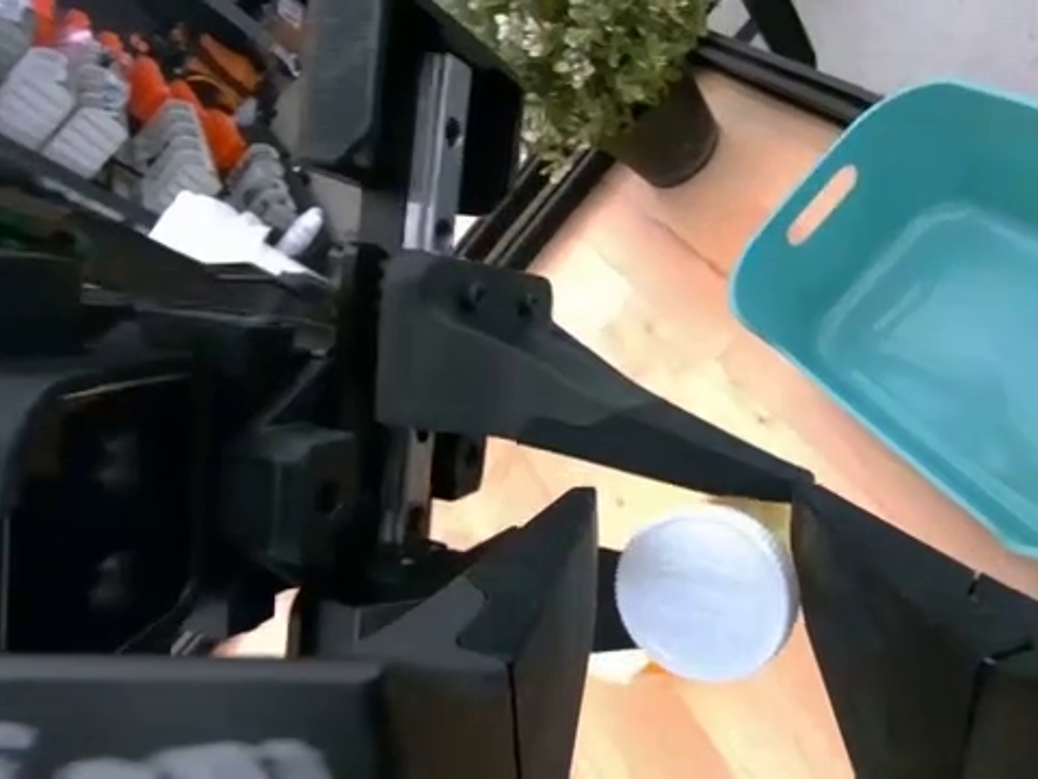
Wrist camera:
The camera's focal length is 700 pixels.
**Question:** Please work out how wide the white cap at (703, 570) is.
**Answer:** 2.6 centimeters

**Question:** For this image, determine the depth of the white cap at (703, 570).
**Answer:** 10.0 centimeters

